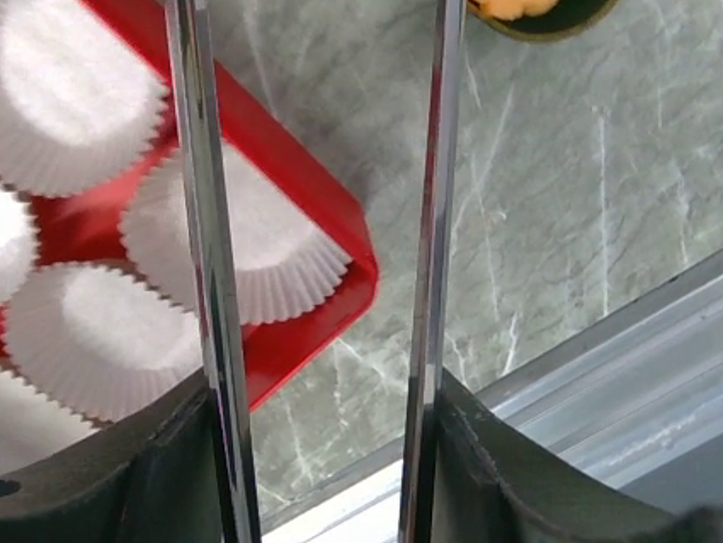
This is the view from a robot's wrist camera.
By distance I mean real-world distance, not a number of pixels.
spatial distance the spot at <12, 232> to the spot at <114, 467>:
0.186 m
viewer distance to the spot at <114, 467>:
0.083 m
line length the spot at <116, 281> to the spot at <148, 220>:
0.033 m
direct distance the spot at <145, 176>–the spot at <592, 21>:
0.163 m
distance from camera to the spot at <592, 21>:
0.229 m
